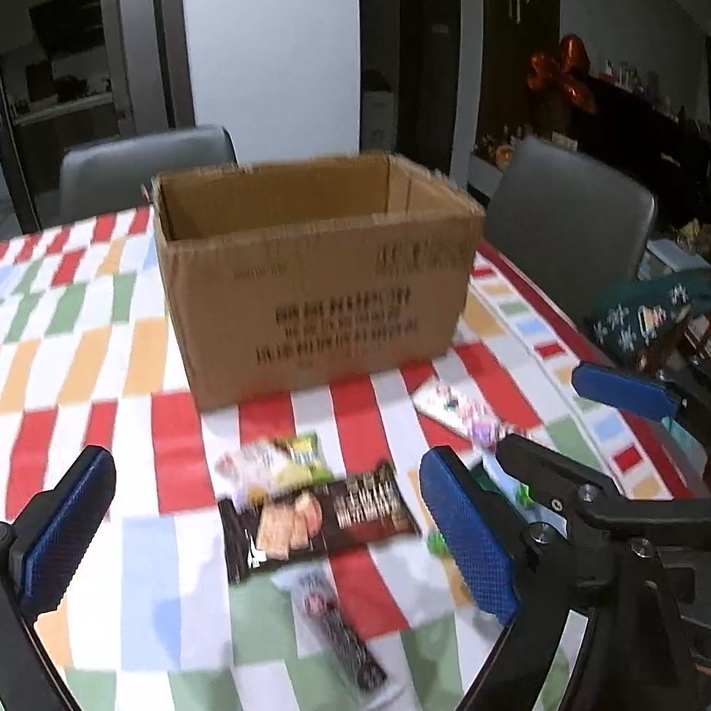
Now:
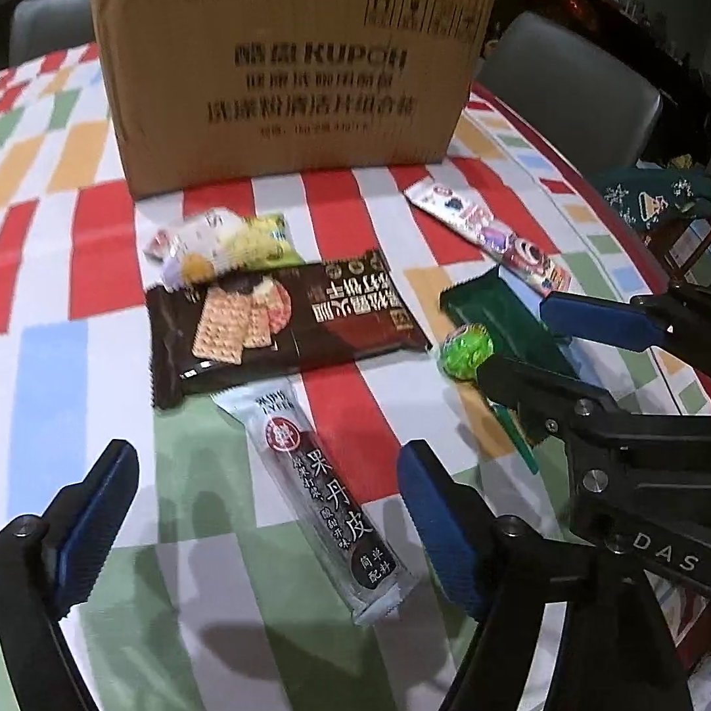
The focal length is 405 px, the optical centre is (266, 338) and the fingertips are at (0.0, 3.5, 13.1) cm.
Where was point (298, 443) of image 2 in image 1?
[325, 610]
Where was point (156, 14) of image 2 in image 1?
[214, 290]
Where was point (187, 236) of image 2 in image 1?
[249, 474]
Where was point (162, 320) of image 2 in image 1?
[232, 523]
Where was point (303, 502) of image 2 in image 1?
[328, 641]
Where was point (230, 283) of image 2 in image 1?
[280, 502]
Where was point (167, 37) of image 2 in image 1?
[223, 308]
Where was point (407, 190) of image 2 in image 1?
[414, 394]
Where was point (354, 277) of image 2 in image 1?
[367, 490]
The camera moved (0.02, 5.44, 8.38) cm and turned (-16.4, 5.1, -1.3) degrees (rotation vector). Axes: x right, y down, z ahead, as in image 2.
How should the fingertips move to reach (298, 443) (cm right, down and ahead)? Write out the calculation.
Same point in image 1: (325, 610)
Lens distortion: too large to triangulate
Depth ≈ 14.2 cm
Right of the camera = (x − centre x) × depth / focal length = (298 − 266) × 14.2 / 405 = 1.1 cm
Down from the camera = (y − centre y) × depth / focal length = (443 − 338) × 14.2 / 405 = 3.7 cm
From the fingertips = (right, down, depth) − fingertips = (1.1, 3.7, 14.2) − (0.0, 3.5, 13.1) = (1.1, 0.2, 1.1) cm
If I closed now, would that point be between the fingertips? maybe
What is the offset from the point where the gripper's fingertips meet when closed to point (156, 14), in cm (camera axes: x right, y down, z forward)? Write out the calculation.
Same point in image 1: (214, 290)
Lens distortion: too large to triangulate
Depth ≈ 13.9 cm
Right of the camera ≈ -5.2 cm
Down from the camera ≈ -15.2 cm
From the fingertips = (right, down, depth) − fingertips = (-5.2, -15.2, 13.9) − (0.0, 3.5, 13.1) = (-5.2, -18.7, 0.8) cm
If I closed now, would that point be between the fingertips? no
